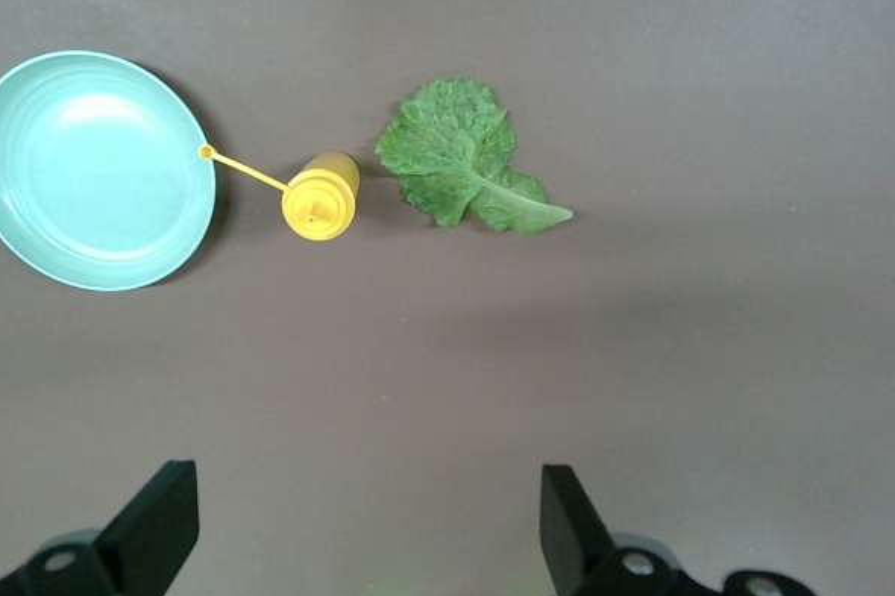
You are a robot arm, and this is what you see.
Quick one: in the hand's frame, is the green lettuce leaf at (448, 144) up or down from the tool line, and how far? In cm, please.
up: 12.2
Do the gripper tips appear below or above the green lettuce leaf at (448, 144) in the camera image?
below
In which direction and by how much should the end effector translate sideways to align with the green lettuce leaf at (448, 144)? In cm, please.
right: 4.4
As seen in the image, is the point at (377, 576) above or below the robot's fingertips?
below
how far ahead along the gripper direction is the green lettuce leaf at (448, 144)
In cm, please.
35.0
